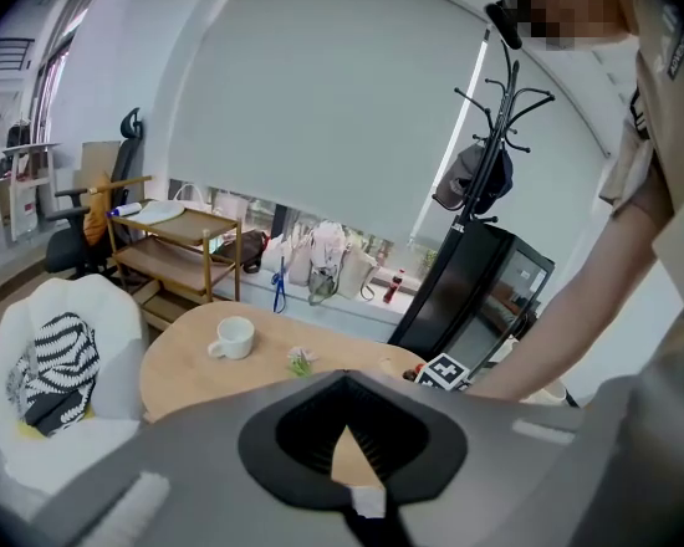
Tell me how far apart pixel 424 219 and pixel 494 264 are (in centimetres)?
58.4

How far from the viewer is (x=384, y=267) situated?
1.692 metres

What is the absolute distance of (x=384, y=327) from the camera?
1192 mm

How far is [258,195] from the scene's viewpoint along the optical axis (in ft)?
3.466

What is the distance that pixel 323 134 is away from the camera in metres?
0.906

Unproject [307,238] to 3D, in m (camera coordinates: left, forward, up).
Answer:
(0.198, 1.071, 0.206)

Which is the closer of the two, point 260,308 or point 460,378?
point 460,378

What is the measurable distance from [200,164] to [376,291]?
4.764ft

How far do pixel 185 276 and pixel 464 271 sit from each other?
1.205 meters

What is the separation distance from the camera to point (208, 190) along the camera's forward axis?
1406 millimetres

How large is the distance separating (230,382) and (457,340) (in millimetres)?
849

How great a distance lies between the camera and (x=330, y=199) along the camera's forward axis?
1.061m

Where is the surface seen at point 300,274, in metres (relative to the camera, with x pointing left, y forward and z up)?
(0.231, 1.026, -0.003)

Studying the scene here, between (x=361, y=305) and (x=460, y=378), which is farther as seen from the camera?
(x=361, y=305)

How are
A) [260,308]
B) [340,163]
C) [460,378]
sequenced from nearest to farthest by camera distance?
[460,378]
[260,308]
[340,163]

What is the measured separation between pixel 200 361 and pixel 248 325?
17.3cm

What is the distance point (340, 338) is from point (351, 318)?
1.592ft

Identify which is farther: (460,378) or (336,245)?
(336,245)

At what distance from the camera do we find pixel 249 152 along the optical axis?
94.4 centimetres

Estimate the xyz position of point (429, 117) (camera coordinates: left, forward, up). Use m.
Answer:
(-0.485, 0.827, 0.890)

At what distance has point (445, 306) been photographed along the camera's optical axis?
2.451 feet

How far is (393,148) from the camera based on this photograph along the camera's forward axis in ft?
3.024

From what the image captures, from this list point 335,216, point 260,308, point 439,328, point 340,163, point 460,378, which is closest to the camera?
point 460,378
